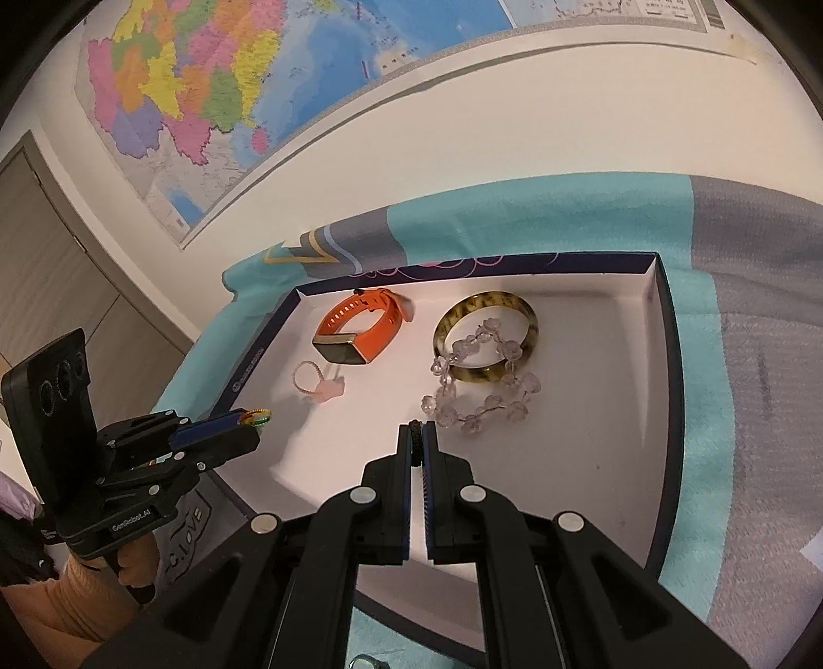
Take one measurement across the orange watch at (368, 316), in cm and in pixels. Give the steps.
Real span ≈ 6.7 cm
Edges: (327, 360), (392, 292)
Span in pixels = √((392 - 327)² + (360 - 292)²) = 94 px
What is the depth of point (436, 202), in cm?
24.2
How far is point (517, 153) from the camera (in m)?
0.186
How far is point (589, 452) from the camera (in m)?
0.115
